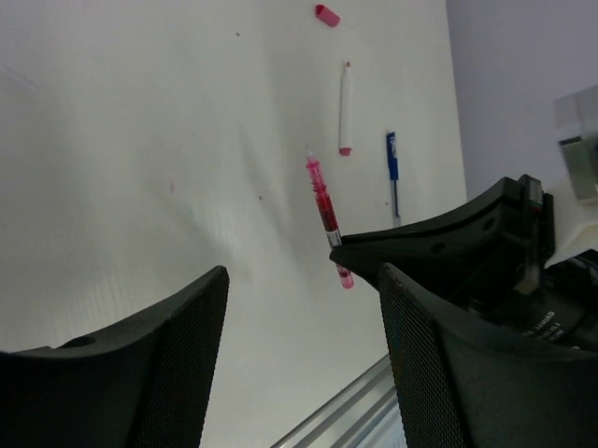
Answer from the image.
For a person standing where the camera is and facing the same way, which hand, left or right, is nearer to the blue pen @ 391,139? Return JSON.
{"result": "right"}
If someone accidentally deleted half the image and the blue pen @ 391,139 survived, which half went, right or left? Return JSON.
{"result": "left"}
Were the two exactly the same model, which would appear tinier in this gripper's view, the blue pen @ 391,139 or the red pen @ 320,191? Return JSON.
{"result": "the blue pen"}
